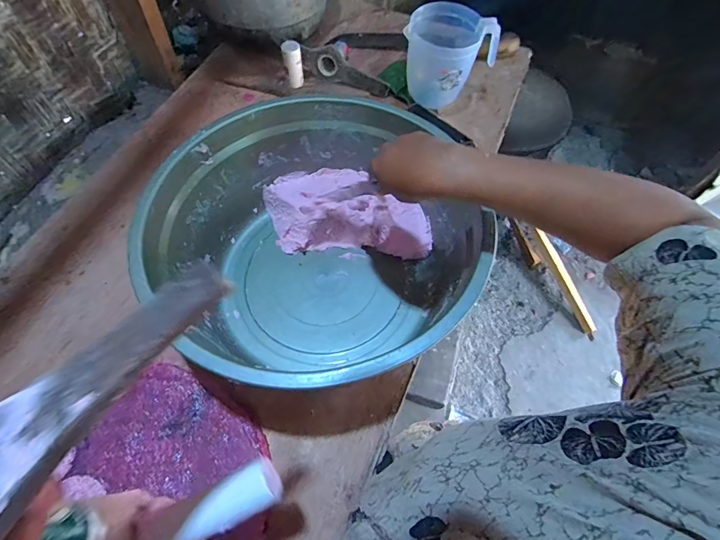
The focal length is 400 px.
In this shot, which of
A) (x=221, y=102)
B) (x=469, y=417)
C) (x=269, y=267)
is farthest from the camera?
(x=469, y=417)

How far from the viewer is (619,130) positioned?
193.4 centimetres

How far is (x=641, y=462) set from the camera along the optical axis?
0.228 metres

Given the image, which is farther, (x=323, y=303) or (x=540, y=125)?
(x=540, y=125)

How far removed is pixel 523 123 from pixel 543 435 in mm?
1574

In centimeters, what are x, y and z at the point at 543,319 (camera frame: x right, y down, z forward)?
(73.5, 19.6, 159.4)

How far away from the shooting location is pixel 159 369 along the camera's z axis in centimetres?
53.9

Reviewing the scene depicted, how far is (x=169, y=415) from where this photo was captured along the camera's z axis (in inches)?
20.24

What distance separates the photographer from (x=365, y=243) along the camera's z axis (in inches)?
24.88

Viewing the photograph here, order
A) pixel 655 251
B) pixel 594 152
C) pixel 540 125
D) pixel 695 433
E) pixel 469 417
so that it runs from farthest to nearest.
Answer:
1. pixel 594 152
2. pixel 540 125
3. pixel 469 417
4. pixel 655 251
5. pixel 695 433

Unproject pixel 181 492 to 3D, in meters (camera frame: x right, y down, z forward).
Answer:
(-0.214, 0.265, 0.475)

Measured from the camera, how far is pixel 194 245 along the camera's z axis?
0.561 m

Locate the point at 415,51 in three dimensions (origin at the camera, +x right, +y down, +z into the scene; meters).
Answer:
(0.100, -0.395, 0.718)

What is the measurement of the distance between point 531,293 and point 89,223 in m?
1.530

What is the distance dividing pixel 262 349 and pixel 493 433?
339 millimetres

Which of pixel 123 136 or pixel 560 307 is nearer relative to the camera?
pixel 123 136

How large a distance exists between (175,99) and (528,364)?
1.417m

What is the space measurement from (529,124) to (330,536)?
1.606 meters

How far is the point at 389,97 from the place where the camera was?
0.804 metres

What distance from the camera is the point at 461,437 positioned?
1.138 feet

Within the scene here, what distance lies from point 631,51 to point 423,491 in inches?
76.35

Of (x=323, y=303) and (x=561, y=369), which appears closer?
(x=323, y=303)

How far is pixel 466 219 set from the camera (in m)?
0.512
